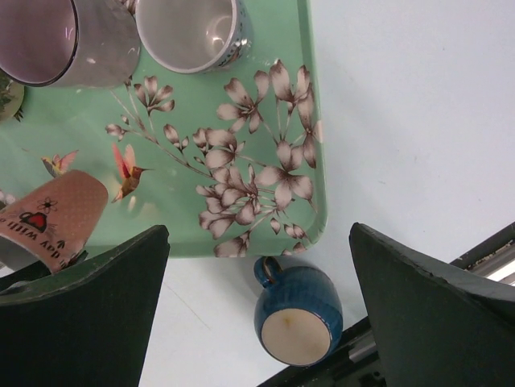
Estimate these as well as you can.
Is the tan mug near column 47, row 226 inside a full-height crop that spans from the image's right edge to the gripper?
no

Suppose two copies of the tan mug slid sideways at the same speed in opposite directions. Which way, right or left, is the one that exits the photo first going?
left

